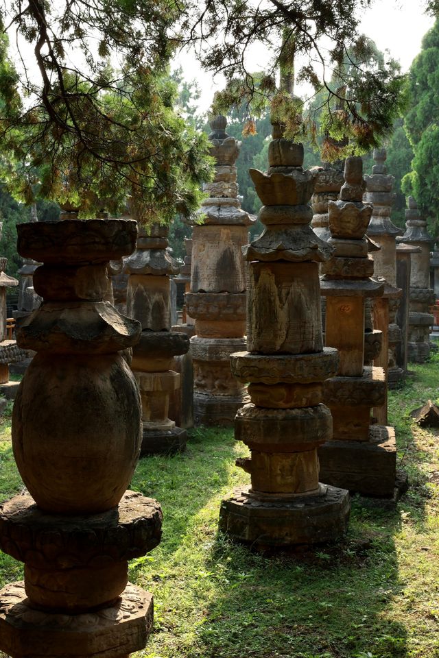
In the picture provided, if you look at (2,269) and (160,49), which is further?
(2,269)

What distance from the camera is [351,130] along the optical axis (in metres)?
6.00

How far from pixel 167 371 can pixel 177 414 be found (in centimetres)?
120

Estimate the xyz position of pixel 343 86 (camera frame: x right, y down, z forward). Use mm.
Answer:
(838, -1646, 5719)

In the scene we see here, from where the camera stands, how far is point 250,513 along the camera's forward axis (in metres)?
5.94

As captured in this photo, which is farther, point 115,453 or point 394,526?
point 394,526

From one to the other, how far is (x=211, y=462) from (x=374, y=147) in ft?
14.3

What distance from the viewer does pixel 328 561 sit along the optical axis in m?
5.75

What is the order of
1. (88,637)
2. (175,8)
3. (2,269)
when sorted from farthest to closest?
(2,269) → (175,8) → (88,637)

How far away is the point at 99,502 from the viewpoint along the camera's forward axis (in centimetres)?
326

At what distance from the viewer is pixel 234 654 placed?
4430 millimetres

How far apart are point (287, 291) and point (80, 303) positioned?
9.14 feet

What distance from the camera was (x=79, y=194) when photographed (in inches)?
246

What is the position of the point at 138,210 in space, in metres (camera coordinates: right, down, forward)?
(-0.63, -0.92, 6.52)

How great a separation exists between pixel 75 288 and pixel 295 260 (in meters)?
2.78

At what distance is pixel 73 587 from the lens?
10.5 ft

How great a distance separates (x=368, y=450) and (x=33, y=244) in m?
4.67

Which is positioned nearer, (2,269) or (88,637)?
(88,637)

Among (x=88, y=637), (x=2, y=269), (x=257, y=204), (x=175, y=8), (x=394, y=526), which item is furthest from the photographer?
(x=257, y=204)

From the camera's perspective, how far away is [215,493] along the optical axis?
25.2 ft

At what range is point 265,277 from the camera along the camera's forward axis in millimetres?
5969

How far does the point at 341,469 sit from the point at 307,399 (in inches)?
58.4

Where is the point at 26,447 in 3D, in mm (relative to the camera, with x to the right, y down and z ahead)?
(-726, 445, 3176)
